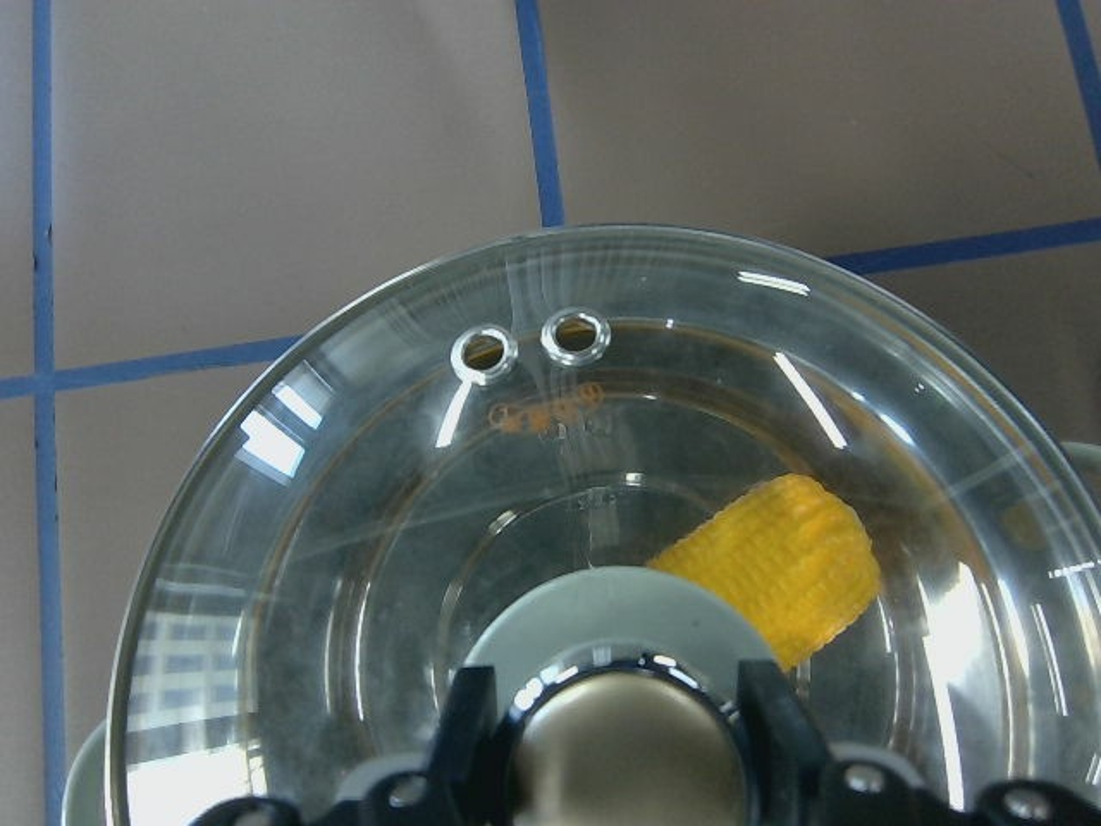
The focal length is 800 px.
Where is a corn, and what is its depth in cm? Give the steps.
Pixel: (785, 551)
Opposite edges: (728, 505), (825, 642)
Size in the image = sqrt((825 - 728)**2 + (642 - 505)**2) = 168 px
True size ~ 4.9 cm
Distance = focal length * true size / size in the image = 800 * 4.9 / 168 = 23.3 cm
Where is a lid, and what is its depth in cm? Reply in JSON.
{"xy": [544, 403], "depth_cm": 23.5}
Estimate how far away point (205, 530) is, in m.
0.208
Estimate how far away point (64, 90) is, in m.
0.385
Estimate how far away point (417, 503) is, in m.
0.238
